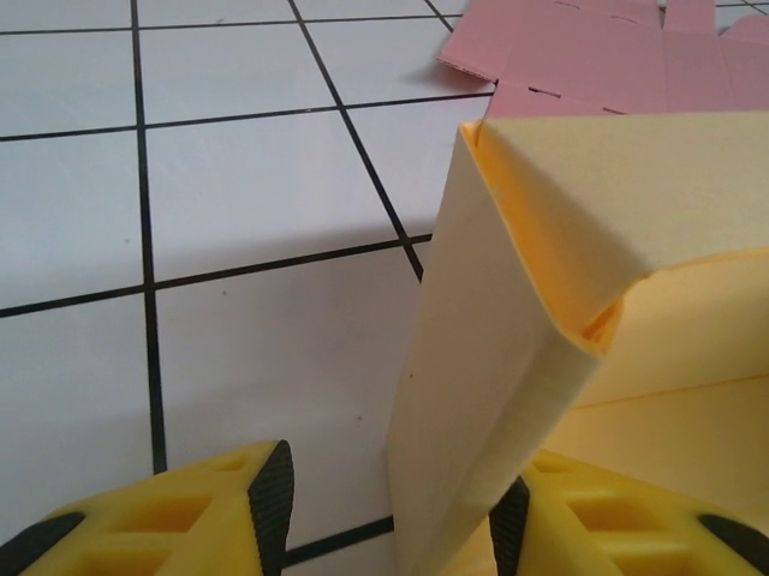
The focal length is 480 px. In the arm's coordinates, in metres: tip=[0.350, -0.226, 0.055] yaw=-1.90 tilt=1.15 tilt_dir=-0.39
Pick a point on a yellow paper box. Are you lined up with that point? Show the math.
Yellow paper box: at (594, 317)
Spot straight below the gripper: (366, 524)
Offset right in the image ≈ 0.013 m
Offset up in the image ≈ -0.005 m, ignoring height (the point only appears above the landing spot because of the viewpoint)
Image right, in the arm's axes = (cos(yaw), sin(yaw)) = (cos(-1.90), sin(-1.90)) = (-0.323, -0.946)
Image up, in the arm's axes = (-sin(yaw), cos(yaw)) = (0.946, -0.323)
Move = offset right · image right + offset up · image up = 0.013 · (-0.323, -0.946) + (-0.005) · (0.946, -0.323) = (-0.009, -0.011) m
Goal = tip + move = (0.350, -0.226) + (-0.009, -0.011) = (0.341, -0.237) m
Distance to move = √((-0.009)² + (-0.011)²) = 0.014 m
Lined up (within 0.02 m)? 0.014 < 0.02, so yes
